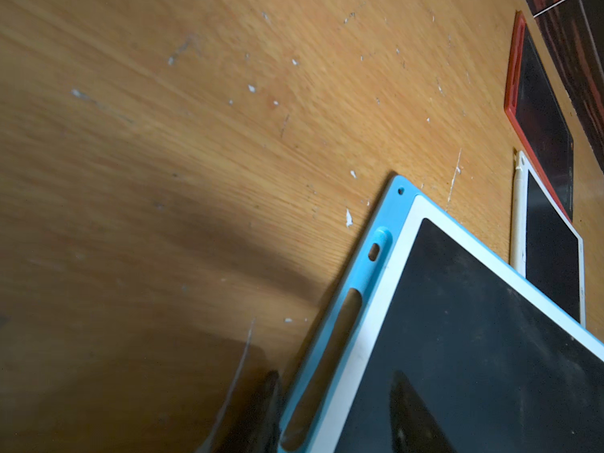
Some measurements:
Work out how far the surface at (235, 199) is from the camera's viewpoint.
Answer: 9.9 cm or so.
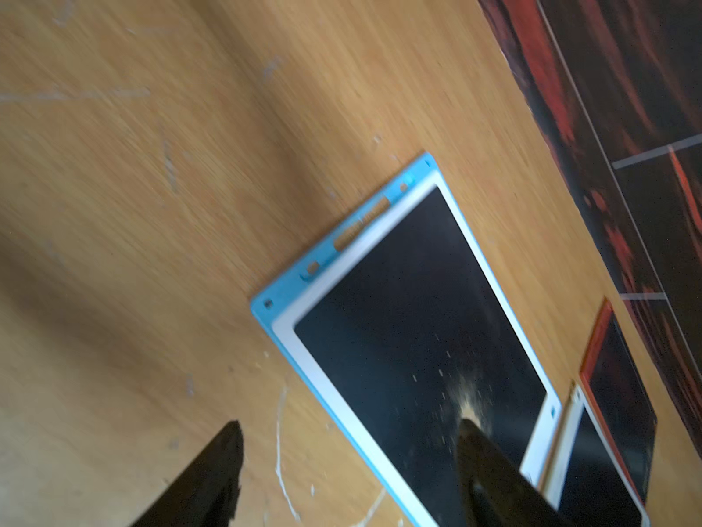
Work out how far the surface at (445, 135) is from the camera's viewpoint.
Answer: 28.4 cm or so.
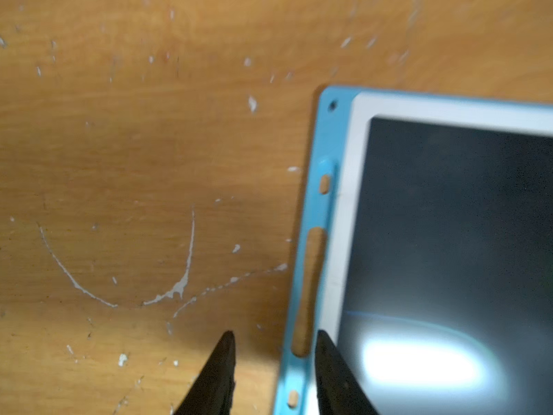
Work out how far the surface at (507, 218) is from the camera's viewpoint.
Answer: 10.1 cm or so.
